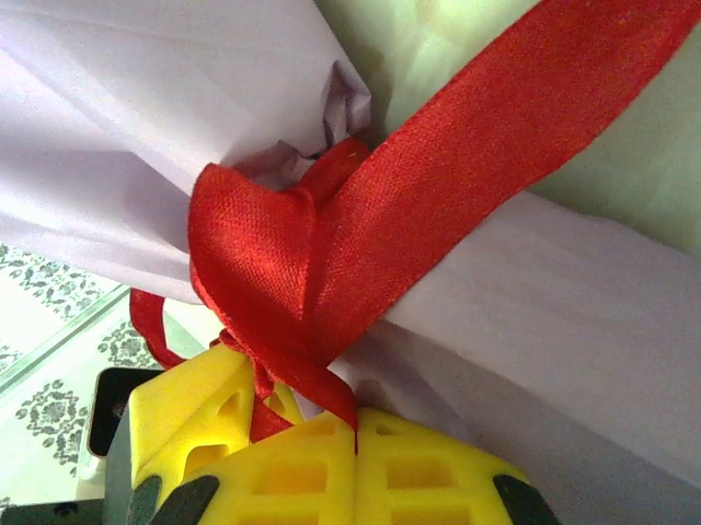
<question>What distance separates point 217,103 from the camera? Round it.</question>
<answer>Around 7 centimeters.</answer>
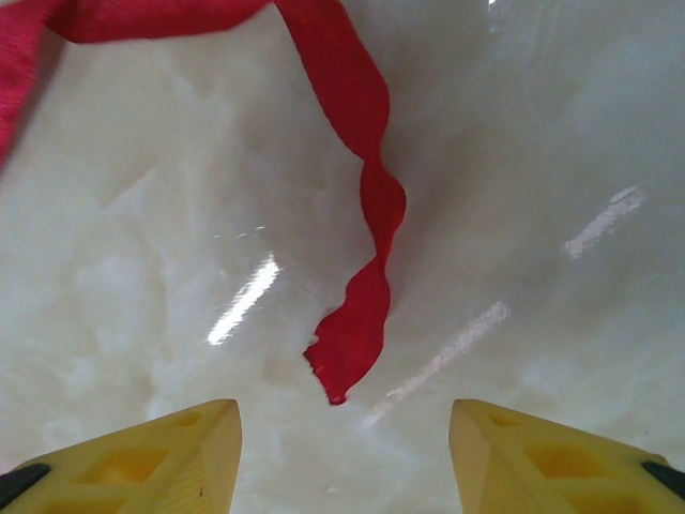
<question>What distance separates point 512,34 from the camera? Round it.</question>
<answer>Around 8 centimeters.</answer>
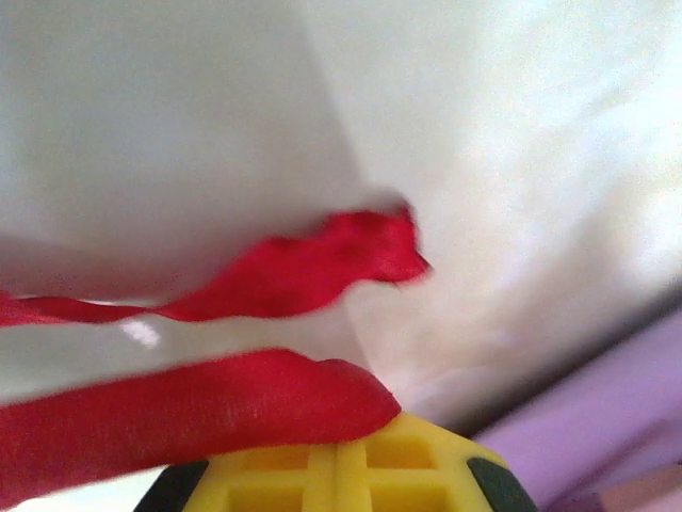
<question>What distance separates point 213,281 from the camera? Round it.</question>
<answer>Around 7 centimeters.</answer>
